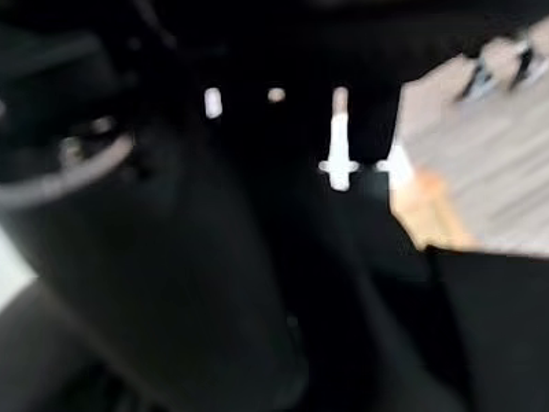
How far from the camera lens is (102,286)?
63 mm

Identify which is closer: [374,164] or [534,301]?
[534,301]

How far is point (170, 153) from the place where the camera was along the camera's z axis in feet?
0.185

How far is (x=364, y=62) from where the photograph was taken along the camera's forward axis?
0.062 metres

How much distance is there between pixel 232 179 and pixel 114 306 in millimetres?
26

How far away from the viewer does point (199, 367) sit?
0.070 m

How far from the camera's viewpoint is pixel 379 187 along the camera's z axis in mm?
112

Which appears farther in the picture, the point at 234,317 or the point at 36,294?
the point at 36,294

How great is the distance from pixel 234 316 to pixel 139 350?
0.054 feet

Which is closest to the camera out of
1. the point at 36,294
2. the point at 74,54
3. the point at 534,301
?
the point at 74,54

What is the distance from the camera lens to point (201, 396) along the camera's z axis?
0.072 meters

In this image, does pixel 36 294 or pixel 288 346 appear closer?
pixel 288 346

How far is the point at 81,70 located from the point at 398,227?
69mm

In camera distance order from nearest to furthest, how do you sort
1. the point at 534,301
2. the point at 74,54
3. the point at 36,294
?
the point at 74,54
the point at 534,301
the point at 36,294

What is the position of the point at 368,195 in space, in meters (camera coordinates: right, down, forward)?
(0.024, -0.003, 0.102)

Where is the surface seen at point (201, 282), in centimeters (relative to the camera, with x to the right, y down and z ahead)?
(-1.1, 1.1, 6.3)

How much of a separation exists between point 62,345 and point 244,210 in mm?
52

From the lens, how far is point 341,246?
0.078 metres

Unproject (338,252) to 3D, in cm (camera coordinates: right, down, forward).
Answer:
(1.2, 0.9, 7.8)

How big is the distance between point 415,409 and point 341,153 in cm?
6.5

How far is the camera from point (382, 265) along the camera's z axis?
85 mm

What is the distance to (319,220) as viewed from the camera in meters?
0.079
